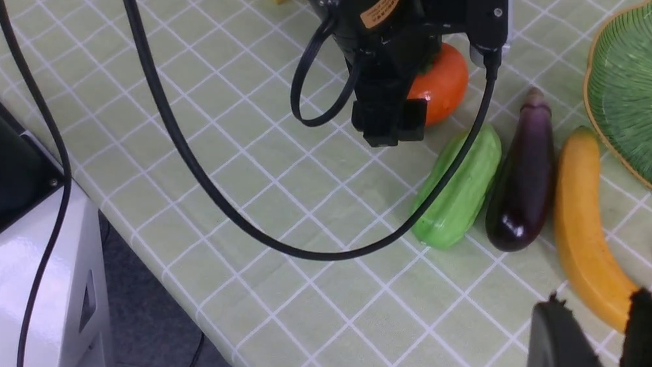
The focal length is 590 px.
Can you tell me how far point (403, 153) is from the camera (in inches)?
20.67

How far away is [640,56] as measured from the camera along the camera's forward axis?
529mm

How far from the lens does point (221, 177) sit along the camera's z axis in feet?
1.783

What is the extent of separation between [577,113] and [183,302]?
381 millimetres

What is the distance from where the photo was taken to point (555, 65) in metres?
0.550

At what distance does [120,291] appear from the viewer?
1.357 meters

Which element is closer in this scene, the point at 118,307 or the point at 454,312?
the point at 454,312

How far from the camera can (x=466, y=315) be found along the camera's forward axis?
44.2 cm

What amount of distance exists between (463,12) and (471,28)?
12mm

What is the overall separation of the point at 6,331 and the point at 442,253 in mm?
395

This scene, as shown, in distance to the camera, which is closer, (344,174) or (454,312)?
(454,312)

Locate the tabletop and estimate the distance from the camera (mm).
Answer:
(302, 283), 478 mm

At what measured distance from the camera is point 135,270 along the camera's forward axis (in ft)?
4.517

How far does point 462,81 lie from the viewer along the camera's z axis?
0.500 m

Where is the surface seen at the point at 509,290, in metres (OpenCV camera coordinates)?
(0.143, 0.083, 0.447)

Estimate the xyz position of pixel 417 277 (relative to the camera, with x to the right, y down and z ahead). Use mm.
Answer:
(73, 75, 464)

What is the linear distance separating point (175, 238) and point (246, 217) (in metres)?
0.064

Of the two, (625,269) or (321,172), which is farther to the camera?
(321,172)
